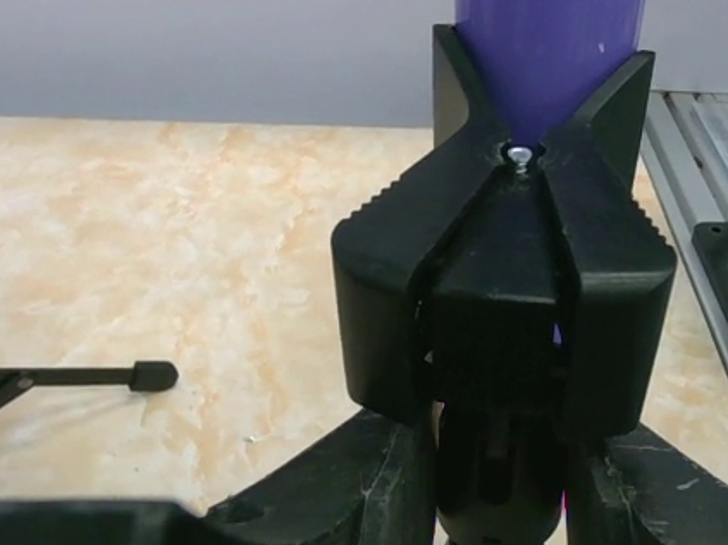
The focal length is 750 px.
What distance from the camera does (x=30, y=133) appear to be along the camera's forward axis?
61.6 centimetres

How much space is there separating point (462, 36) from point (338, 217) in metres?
0.39

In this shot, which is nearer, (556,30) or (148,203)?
(556,30)

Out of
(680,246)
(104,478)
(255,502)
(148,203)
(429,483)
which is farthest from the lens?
(148,203)

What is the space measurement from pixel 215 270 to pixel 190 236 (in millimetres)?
42

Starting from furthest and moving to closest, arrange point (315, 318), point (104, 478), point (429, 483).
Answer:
point (315, 318), point (104, 478), point (429, 483)

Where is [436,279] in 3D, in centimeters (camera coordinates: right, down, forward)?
(0.9, 0.1, 8.6)

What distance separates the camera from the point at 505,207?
3.76 inches

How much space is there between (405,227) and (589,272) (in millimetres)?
23

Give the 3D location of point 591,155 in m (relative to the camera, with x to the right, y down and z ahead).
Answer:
(0.031, -0.016, 0.100)

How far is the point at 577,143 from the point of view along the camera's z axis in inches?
4.07

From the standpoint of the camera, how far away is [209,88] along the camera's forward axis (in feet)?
2.24

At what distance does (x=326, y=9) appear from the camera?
62.9 cm

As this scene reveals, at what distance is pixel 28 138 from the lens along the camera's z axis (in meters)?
0.61

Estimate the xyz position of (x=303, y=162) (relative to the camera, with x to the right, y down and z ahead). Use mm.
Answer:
(-42, -82, 572)

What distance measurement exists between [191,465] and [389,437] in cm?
28.6

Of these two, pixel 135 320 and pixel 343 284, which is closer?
pixel 343 284

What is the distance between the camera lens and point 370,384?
92mm

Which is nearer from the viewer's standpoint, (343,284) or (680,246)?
(343,284)

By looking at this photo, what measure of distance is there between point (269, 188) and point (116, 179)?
107mm

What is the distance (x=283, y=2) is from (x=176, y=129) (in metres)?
0.14

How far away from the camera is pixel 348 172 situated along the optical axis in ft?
1.83

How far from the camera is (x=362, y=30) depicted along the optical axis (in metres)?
0.64
